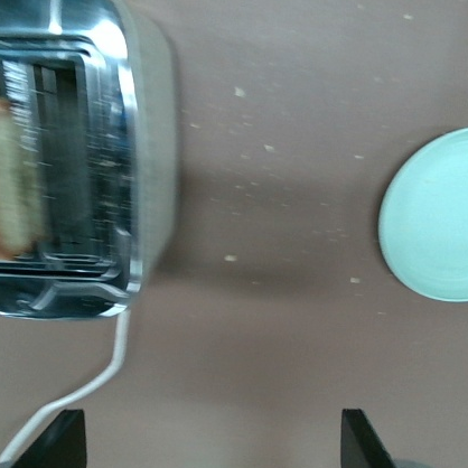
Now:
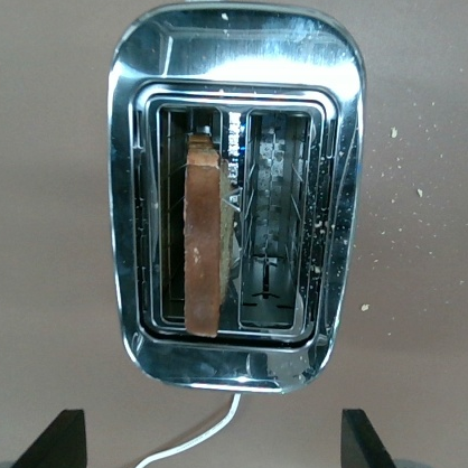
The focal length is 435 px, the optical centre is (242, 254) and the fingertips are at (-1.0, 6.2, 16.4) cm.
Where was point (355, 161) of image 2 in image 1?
[124, 105]
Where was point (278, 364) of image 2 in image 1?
[89, 292]
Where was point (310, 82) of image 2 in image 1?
[73, 32]
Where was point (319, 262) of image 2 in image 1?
[110, 197]
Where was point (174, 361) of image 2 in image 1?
out of view
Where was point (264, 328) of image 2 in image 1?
[72, 259]
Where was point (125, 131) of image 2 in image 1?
out of view
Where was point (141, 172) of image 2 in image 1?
out of view
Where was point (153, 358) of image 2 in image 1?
out of view
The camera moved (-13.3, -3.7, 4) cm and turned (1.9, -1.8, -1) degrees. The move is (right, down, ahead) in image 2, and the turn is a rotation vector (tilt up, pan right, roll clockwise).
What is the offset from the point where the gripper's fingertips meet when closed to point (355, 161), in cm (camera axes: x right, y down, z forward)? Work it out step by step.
Match in image 1: (124, 105)
Lens distortion: small
With the camera's turn undone = (124, 105) rotated by (-1.9, 1.8, 1) degrees = (142, 120)
Disparity in x = 142 − 355 = -213 px
Pixels from centre = 142 − 242 = -100 px
Depth = (focal length × move right − pixels from centre × move ahead) ÷ disparity = (435 × (-13.3) − (-100) × 4) ÷ (-213) = (-5785.5 − (-400)) ÷ (-213) = -5385.5 ÷ (-213) = 25.3 cm
Right of the camera = (x − centre x) × depth ÷ focal length = (355 − 242) × 25.3 ÷ 435 = 6.6 cm
Down from the camera = (y − centre y) × depth ÷ focal length = (161 − 254) × 25.3 ÷ 435 = -5.4 cm
Offset = (right, down, depth) − fingertips = (6.6, -5.4, 25.3) − (-1.0, 6.2, 16.4) = (7.6, -11.6, 8.9) cm
Between the fingers? no
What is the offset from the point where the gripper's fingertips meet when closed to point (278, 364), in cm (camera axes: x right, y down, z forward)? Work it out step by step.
Match in image 1: (89, 292)
Lens distortion: small
With the camera's turn undone = (89, 292) rotated by (-1.9, 1.8, 1) degrees = (103, 304)
Disparity in x = 103 − 278 = -175 px
Pixels from centre = 103 − 242 = -139 px
Depth = (focal length × move right − pixels from centre × move ahead) ÷ disparity = (435 × (-13.3) − (-139) × 4) ÷ (-175) = (-5785.5 − (-556)) ÷ (-175) = -5229.5 ÷ (-175) = 29.9 cm
Right of the camera = (x − centre x) × depth ÷ focal length = (278 − 242) × 29.9 ÷ 435 = 2.5 cm
Down from the camera = (y − centre y) × depth ÷ focal length = (364 − 254) × 29.9 ÷ 435 = 7.6 cm
Offset = (right, down, depth) − fingertips = (2.5, 7.6, 29.9) − (-1.0, 6.2, 16.4) = (3.5, 1.4, 13.5) cm
Between the fingers? no
